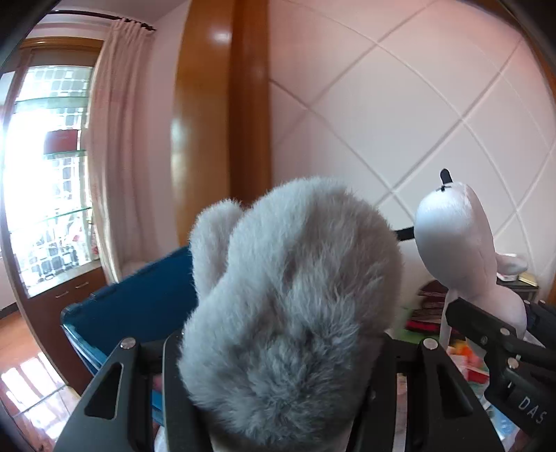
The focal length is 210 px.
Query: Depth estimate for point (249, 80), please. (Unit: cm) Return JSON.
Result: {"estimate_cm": 62.1}
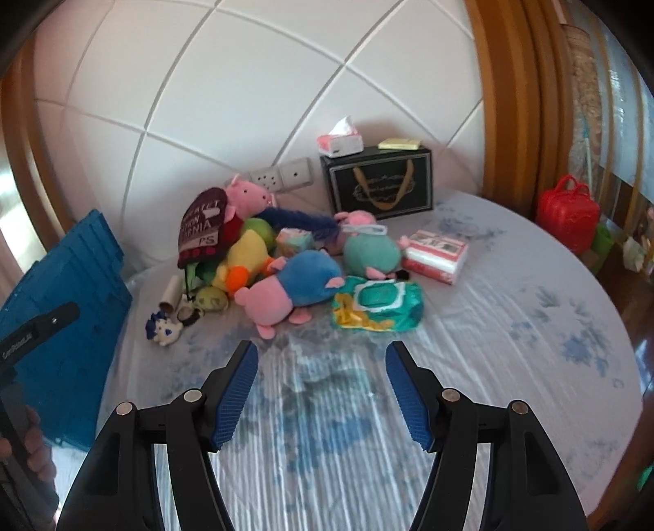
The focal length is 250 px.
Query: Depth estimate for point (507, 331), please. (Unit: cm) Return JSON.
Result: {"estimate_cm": 32.7}
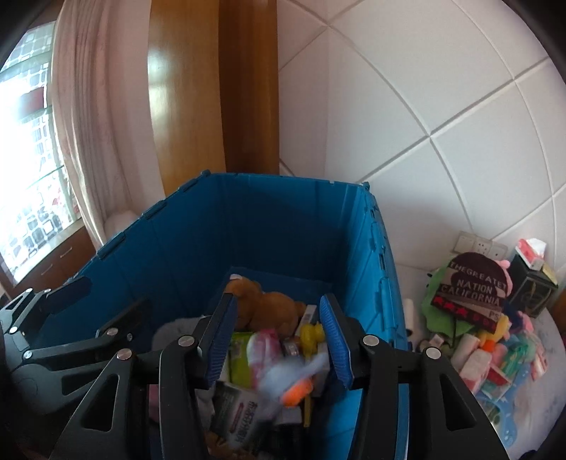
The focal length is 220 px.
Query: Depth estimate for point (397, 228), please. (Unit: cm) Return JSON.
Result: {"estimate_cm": 62.8}
